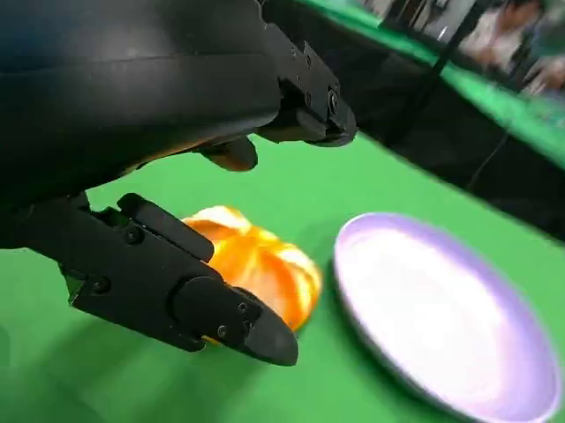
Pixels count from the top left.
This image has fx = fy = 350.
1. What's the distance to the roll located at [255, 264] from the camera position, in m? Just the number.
0.192
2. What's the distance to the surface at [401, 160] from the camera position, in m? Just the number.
0.543
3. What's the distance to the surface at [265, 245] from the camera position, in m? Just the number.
0.209
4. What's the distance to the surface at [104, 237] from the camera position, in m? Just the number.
0.081
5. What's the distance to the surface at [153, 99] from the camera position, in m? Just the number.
0.061
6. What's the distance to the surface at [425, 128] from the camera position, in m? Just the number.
0.838
